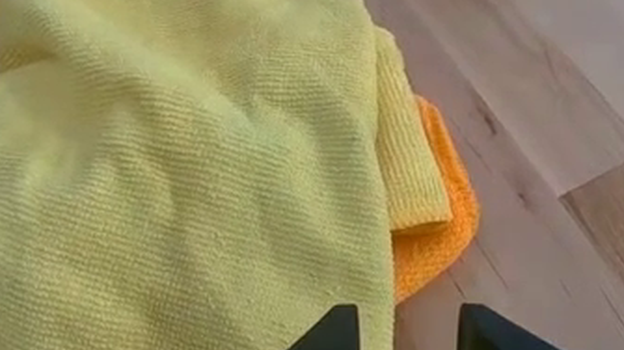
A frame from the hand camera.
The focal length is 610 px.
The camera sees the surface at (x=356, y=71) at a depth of 205 mm.
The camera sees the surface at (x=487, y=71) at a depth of 261 mm.
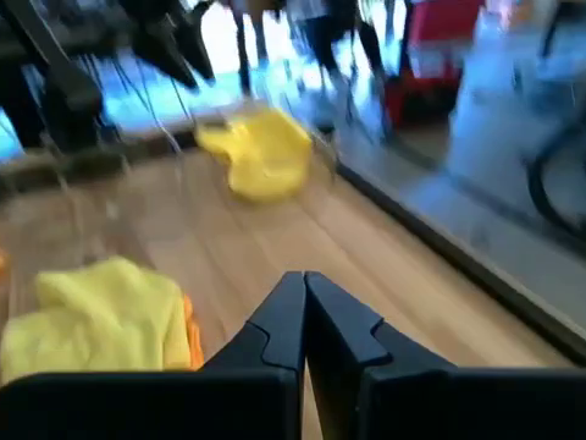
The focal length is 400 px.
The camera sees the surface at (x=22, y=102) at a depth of 979 mm.
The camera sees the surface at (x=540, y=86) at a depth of 3258 mm.
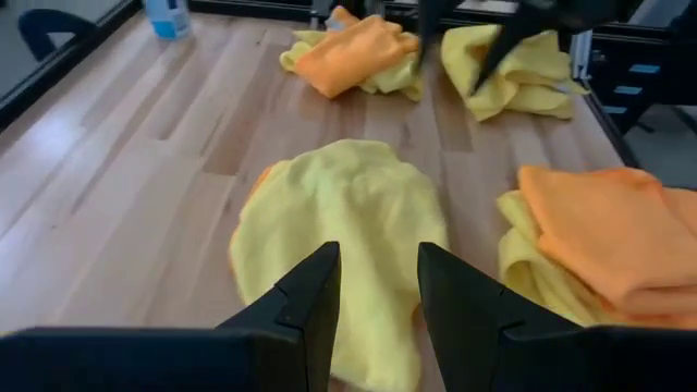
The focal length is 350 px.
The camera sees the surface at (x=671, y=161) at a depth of 1887 mm.
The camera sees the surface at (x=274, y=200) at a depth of 292 mm.
